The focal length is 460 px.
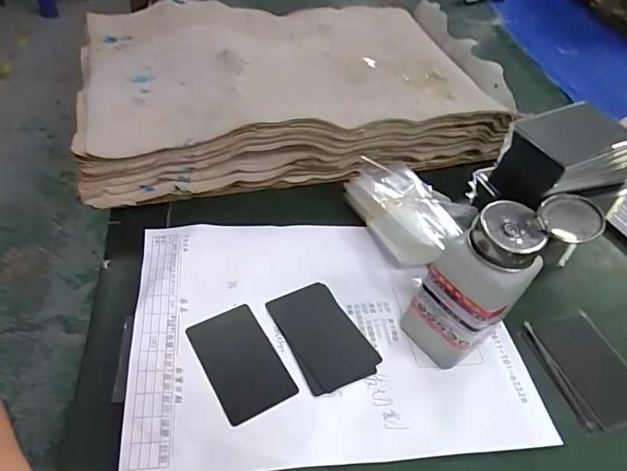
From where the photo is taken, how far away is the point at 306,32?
1.876 feet

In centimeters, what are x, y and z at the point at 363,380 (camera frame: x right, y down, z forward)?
(3.7, 10.7, 33.7)

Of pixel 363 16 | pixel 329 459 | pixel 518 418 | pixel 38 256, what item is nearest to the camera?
pixel 329 459

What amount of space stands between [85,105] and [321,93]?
239 millimetres

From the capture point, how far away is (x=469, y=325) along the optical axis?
1.021 ft

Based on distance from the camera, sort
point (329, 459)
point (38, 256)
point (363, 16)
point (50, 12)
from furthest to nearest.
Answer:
point (50, 12) > point (38, 256) > point (363, 16) > point (329, 459)

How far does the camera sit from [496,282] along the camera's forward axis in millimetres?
287

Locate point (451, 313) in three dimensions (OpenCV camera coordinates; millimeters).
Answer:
(94, 53, 318)

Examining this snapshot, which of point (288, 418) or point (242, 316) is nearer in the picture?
point (288, 418)

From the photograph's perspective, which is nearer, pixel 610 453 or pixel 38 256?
pixel 610 453

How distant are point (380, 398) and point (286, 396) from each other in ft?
0.22

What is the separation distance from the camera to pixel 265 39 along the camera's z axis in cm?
53.3

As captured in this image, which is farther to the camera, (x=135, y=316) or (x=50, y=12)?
(x=50, y=12)

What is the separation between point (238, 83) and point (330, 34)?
0.625 feet

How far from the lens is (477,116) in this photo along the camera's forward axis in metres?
0.48

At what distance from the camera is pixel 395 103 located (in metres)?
0.46

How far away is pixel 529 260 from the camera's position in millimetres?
284

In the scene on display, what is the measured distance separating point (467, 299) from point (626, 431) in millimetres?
164

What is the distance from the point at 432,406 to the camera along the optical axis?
33.3 centimetres

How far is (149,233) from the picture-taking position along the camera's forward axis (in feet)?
1.31

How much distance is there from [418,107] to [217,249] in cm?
24.6

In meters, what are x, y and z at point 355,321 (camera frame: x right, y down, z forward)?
(0.034, 0.071, 0.374)

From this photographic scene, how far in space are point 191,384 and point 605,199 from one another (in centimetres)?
36.3
